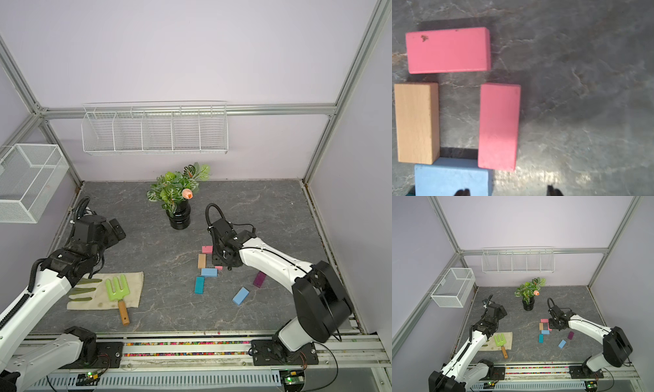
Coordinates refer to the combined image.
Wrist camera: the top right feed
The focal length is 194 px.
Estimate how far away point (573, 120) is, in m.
0.15
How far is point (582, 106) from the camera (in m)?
0.15
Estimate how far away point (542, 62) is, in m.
0.15
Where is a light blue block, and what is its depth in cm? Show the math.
Pixel: (450, 181)
Edge pixels: (414, 178), (492, 183)
Apparent size = sqrt((492 - 414)**2 + (183 - 178)**2) = 78 px
True size ~ 6.3 cm
Depth = focal length * true size / apparent size = 194 * 6.3 / 78 = 15.7 cm
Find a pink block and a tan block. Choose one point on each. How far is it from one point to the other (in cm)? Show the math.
Pink block: pixel (448, 49), depth ~ 14.1 cm
Tan block: pixel (416, 123), depth ~ 15.1 cm
Offset in the image plane ~ 5.8 cm
Depth offset = 15.1 - 14.1 = 1.0 cm
Total distance = sqrt(offset in the image plane**2 + depth offset**2) = sqrt(5.8**2 + 1.0**2) = 5.9 cm
